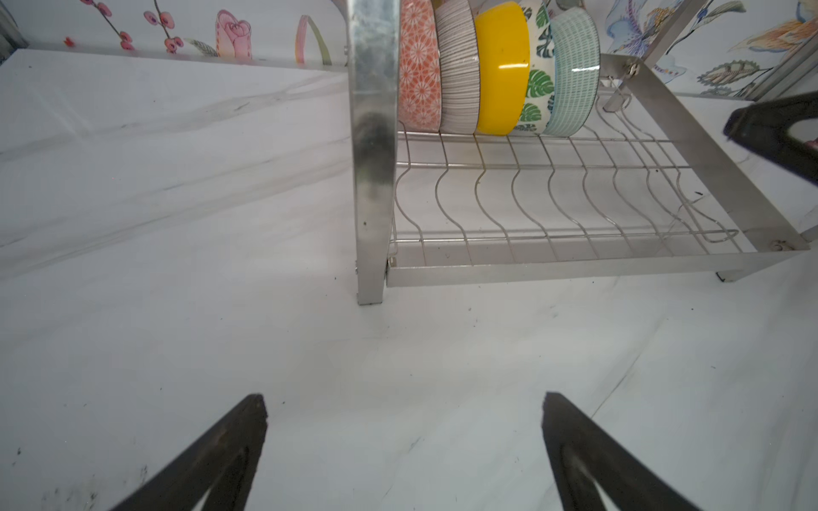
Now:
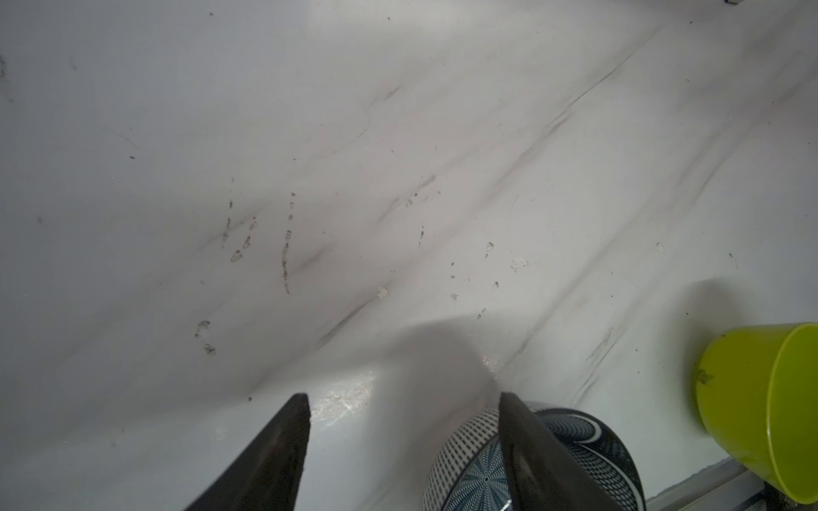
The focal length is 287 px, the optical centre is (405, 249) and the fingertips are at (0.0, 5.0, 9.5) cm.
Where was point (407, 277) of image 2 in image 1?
out of view
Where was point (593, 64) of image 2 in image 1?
[602, 375]
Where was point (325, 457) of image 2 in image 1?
out of view
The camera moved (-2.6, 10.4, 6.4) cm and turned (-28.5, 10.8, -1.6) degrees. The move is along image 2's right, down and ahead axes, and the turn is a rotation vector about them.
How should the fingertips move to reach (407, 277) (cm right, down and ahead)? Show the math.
Match in image 1: out of view, so can't triangulate
Depth: about 16.2 cm
Right of the camera: about 0.1 cm
Down from the camera: about 1.4 cm
From the fingertips = (right, down, depth) - fingertips = (0.1, 1.4, 16.2) - (0.0, 5.0, 9.5) = (0.1, -3.6, 6.7) cm
Between the fingers? no
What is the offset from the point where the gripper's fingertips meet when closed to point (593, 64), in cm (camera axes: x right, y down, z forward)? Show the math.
Match in image 1: (602, 375)
Lens distortion: small, but non-square pixels can throw off triangulation
Depth: about 21.2 cm
Right of the camera: about 14.0 cm
Down from the camera: about -12.9 cm
From the fingertips = (right, down, depth) - fingertips = (14.0, -12.9, 21.2) - (0.0, 5.0, 9.5) = (14.0, -17.9, 11.7) cm
Between the fingers? no
